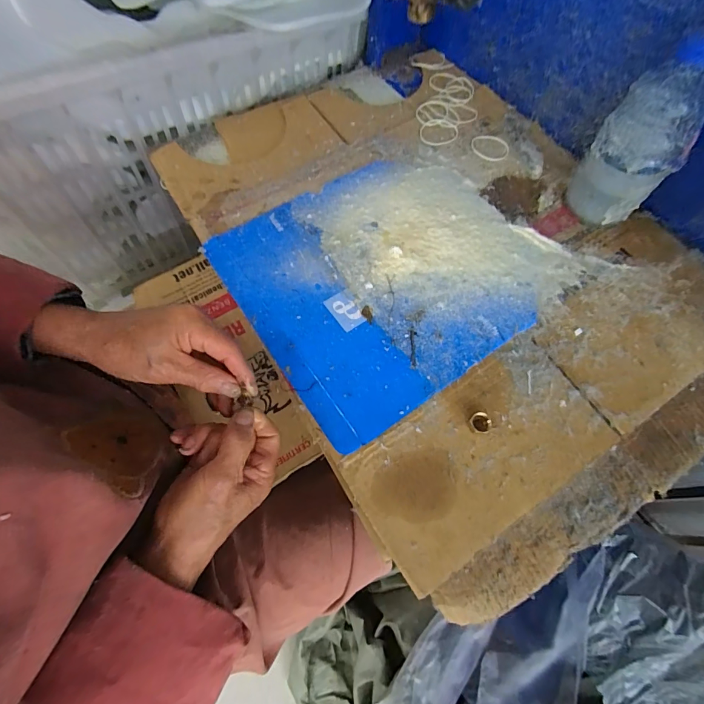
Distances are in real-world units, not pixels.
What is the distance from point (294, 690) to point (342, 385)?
0.792m

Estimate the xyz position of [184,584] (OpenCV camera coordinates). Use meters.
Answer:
(-0.124, 0.172, 0.271)

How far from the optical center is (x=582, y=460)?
341mm

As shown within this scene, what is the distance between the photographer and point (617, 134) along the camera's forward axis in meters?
0.384

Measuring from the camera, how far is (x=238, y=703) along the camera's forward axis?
74.8 cm

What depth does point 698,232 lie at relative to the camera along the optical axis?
43.2cm

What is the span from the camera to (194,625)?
264 mm

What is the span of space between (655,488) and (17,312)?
55.6 centimetres

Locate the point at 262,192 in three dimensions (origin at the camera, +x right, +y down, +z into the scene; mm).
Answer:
(-116, -205, 472)

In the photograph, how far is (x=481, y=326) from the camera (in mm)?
390

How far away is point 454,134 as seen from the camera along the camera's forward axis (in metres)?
0.519

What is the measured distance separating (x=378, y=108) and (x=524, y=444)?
506 millimetres

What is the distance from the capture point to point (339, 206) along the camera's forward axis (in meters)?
0.461

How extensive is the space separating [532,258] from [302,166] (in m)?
0.315

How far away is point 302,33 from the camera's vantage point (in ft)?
1.643

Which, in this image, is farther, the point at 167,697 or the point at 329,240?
the point at 329,240

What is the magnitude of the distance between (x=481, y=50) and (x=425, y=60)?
92 millimetres

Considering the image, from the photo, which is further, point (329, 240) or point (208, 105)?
point (208, 105)

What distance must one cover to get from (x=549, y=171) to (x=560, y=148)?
4.8cm

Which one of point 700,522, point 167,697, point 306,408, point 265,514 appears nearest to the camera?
point 167,697

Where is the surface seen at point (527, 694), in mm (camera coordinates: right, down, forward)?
(232, 452, 485)

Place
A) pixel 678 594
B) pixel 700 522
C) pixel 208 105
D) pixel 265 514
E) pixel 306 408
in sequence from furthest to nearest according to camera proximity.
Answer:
pixel 700 522
pixel 208 105
pixel 678 594
pixel 265 514
pixel 306 408

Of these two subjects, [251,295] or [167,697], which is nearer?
[167,697]
